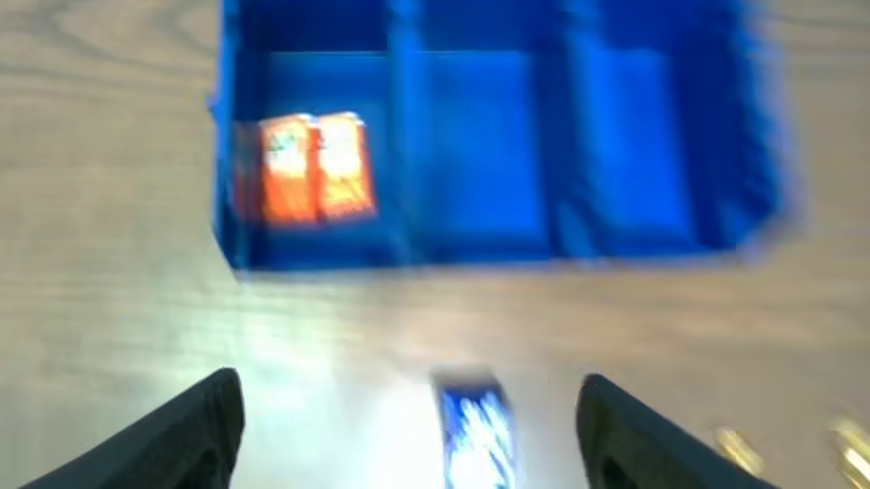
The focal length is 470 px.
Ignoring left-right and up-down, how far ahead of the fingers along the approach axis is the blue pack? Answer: To be level with the blue pack, the gripper must still advance 121 millimeters.
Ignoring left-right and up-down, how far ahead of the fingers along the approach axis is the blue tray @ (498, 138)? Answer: To be level with the blue tray, the gripper must still advance 257 millimeters.
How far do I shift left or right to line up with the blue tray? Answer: To be in line with the blue tray, the fingertips should slide 52 millimeters right.
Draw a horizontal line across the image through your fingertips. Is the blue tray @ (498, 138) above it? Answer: Yes.
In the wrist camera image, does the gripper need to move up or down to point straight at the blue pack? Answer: For the fingers to point right at the blue pack, the wrist-cam view says move down.
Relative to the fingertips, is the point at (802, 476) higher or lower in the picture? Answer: The point at (802, 476) is lower in the picture.
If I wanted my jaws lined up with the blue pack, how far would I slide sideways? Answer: Centering the tool tip on the blue pack calls for a sideways translation of 33 millimeters right.
